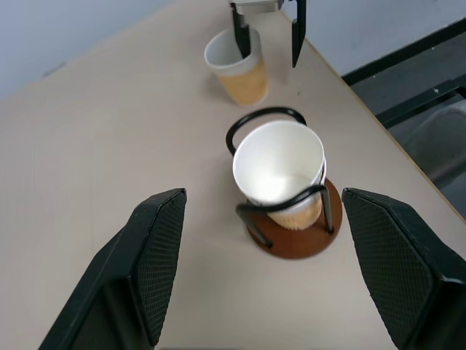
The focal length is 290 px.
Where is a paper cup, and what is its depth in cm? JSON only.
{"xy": [243, 76], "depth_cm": 34.1}
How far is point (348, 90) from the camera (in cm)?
35.6
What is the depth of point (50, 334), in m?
0.053
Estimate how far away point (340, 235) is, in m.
0.285
